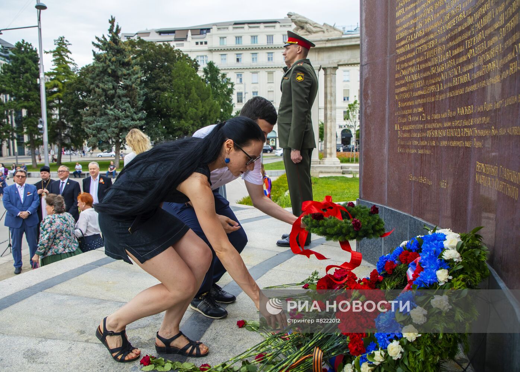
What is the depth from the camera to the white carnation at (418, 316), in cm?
199.3
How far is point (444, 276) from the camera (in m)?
2.129
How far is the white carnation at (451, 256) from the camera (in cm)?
219.3
